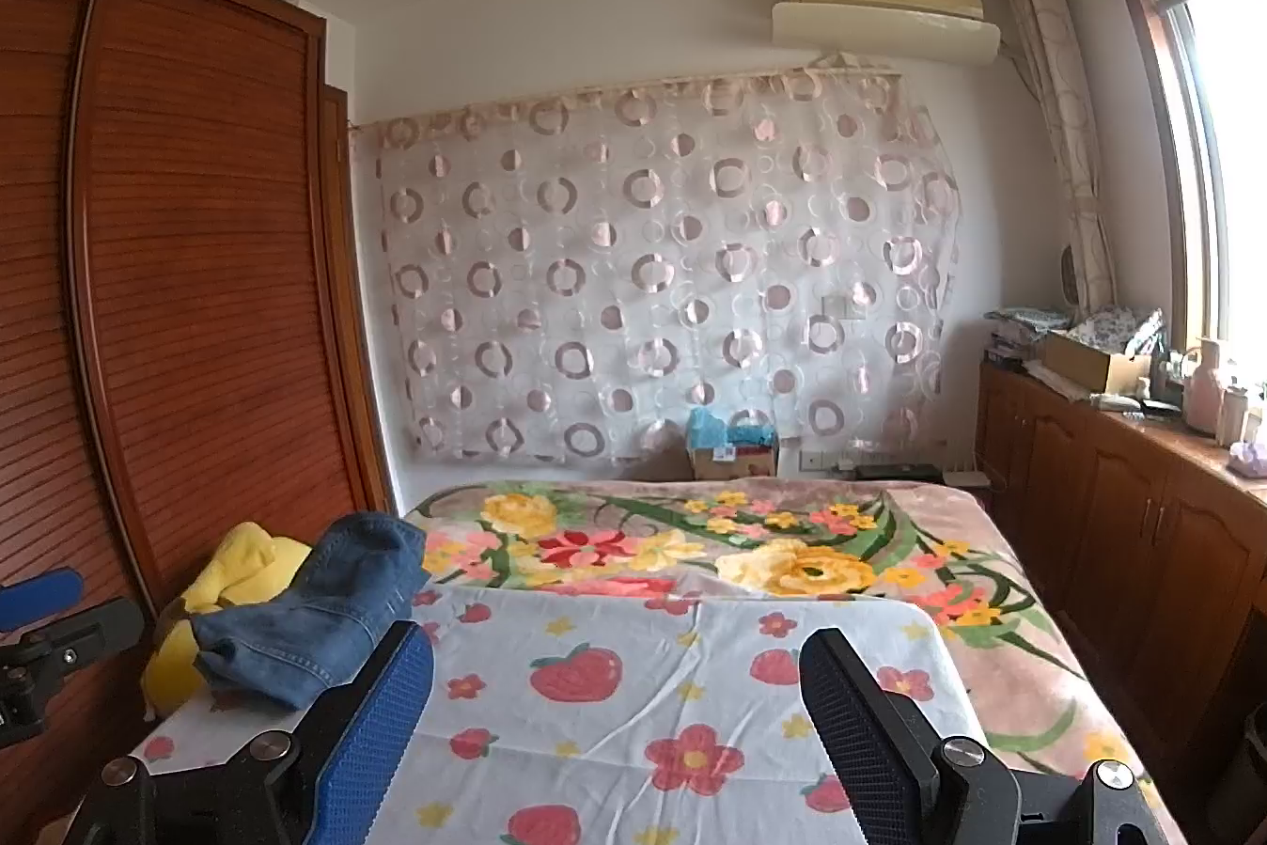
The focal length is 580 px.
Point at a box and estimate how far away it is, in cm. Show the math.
Location: (749, 461)
Opposite edges: (692, 466), (777, 458)
Size in the image = √((777 − 692)² + (466 − 458)²) = 85 px
Real size ≈ 29.8 cm
Distance = focal length × real size ÷ size in the image = 580 × 29.8 ÷ 85 = 203.3 cm
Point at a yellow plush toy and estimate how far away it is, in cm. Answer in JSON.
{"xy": [253, 564], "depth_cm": 75.1}
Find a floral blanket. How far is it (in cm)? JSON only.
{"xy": [926, 547], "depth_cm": 112.8}
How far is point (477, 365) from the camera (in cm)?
224.8
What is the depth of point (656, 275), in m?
2.028
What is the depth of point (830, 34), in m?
1.516
